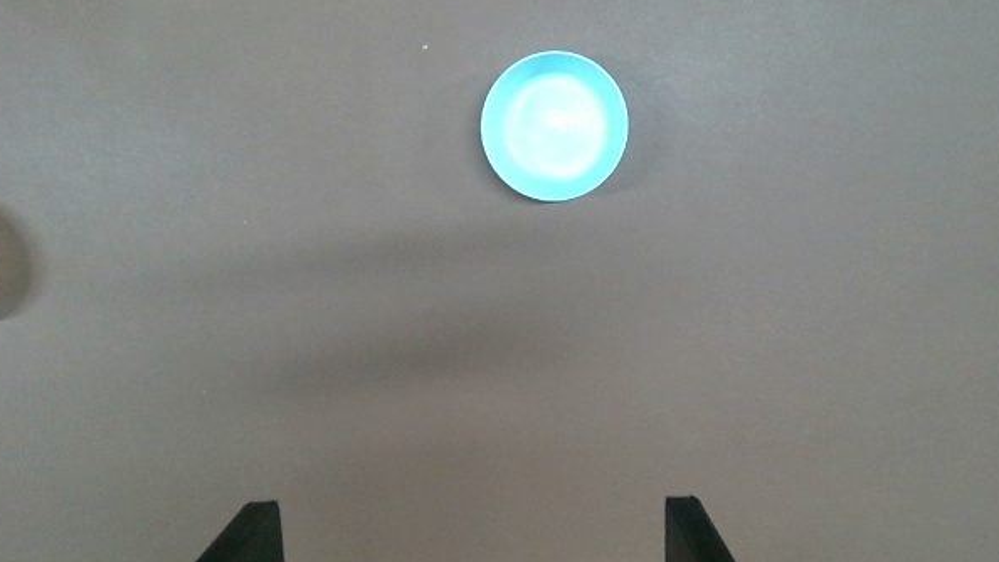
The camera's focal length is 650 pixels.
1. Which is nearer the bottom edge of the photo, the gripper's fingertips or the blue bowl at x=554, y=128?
the gripper's fingertips
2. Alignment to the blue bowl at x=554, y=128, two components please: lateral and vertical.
right 0.047 meters, up 0.137 meters
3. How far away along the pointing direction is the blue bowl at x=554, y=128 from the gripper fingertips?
0.424 meters
